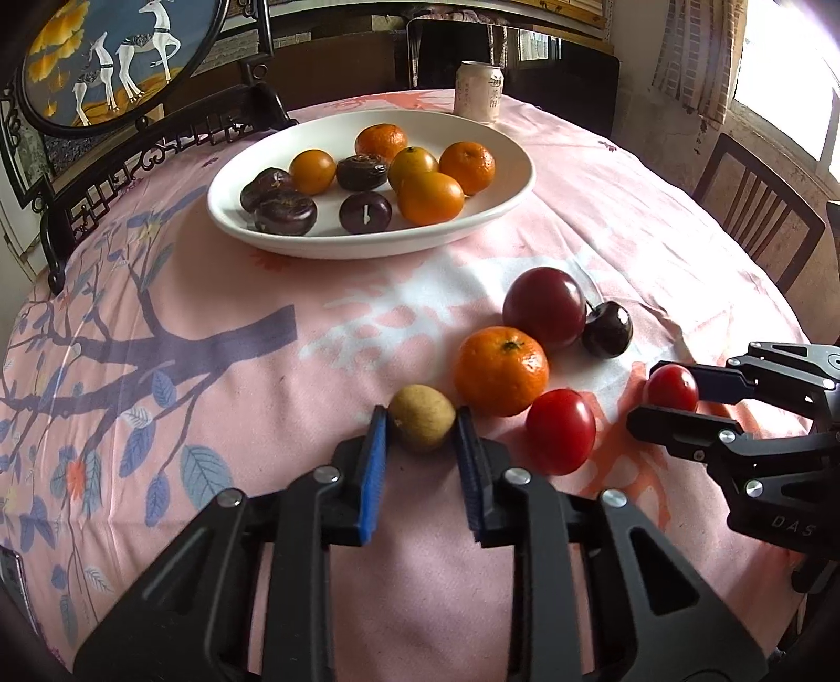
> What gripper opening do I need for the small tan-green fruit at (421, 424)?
Maybe 2.3 centimeters.
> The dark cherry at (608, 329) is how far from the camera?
13.5 centimeters.
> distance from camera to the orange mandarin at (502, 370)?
About 11.3 centimeters from the camera.
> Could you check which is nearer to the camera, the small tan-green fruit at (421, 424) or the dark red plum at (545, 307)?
The small tan-green fruit.
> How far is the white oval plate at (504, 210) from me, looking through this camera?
Close to 16.7 centimeters.
